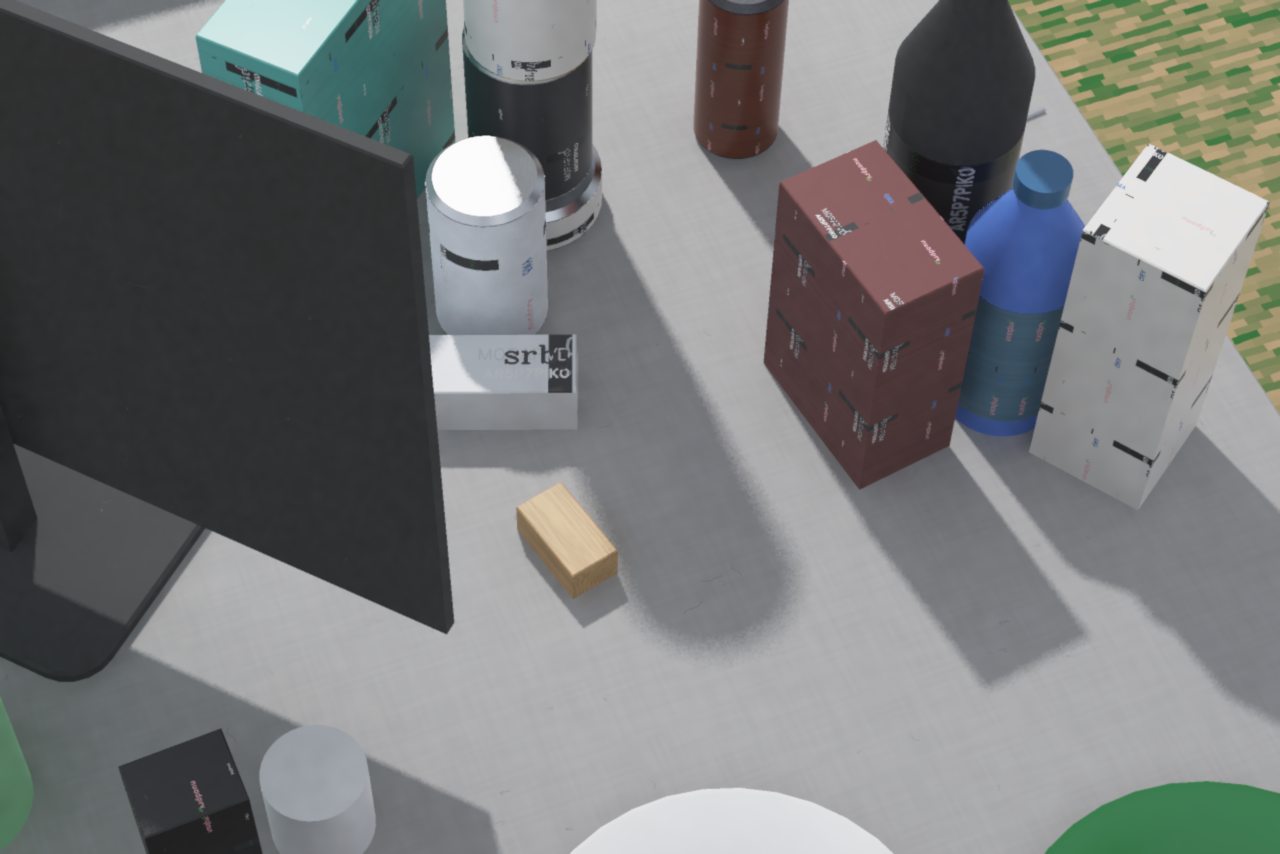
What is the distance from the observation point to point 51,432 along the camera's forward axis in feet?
4.32

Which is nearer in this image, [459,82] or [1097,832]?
[1097,832]

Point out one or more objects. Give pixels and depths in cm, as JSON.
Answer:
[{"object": "block", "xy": [567, 540], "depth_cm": 138.2}, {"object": "cylinder", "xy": [318, 792], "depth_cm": 125.5}]

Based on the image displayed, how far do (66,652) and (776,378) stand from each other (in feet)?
1.41

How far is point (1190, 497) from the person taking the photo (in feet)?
4.70

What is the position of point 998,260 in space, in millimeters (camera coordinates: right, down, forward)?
(190, -88, 1347)

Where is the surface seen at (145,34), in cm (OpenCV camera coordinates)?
(-31.8, -25.2, 163.1)

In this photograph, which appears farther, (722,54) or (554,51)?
(722,54)

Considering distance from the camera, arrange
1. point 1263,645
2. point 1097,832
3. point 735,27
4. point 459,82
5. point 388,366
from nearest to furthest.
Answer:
point 388,366, point 1097,832, point 1263,645, point 735,27, point 459,82

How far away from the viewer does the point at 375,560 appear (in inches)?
49.49

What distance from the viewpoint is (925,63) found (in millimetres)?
1343

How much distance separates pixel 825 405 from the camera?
1.43m

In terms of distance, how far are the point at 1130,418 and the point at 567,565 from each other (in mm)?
315

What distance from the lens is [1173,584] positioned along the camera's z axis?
4.591 ft

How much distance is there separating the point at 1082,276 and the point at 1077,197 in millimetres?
259

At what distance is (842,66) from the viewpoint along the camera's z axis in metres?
1.62

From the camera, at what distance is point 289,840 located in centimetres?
127.0

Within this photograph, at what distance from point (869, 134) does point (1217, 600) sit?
38.2 cm
